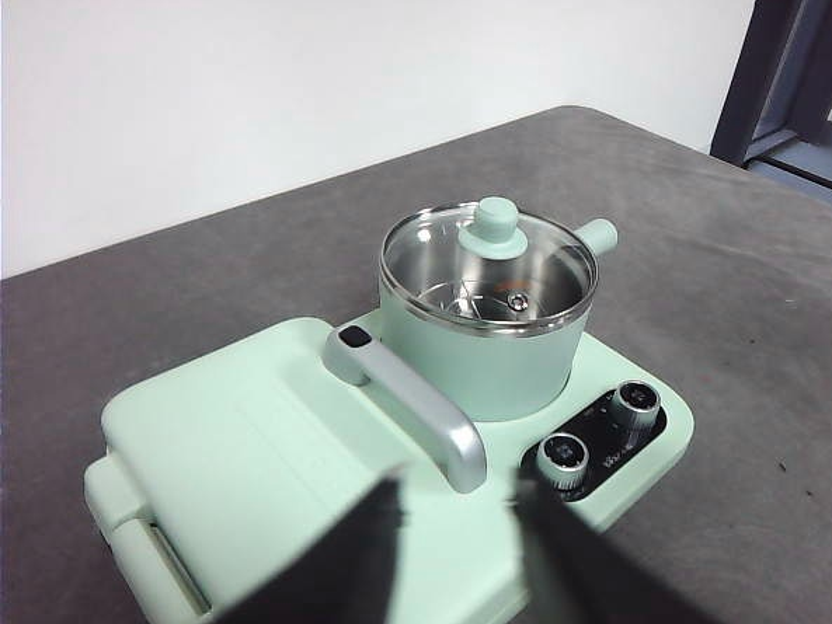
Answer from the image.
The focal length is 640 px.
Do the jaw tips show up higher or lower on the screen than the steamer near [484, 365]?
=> The jaw tips are lower in the picture.
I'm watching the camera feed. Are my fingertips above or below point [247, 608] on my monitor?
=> In the picture, the fingertips are above point [247, 608].
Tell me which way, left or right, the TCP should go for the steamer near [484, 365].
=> Right, I think.
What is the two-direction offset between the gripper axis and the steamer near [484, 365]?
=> You'd move 1.6 cm to the right and 9.6 cm down.
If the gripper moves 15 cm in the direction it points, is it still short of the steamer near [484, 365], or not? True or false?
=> True.
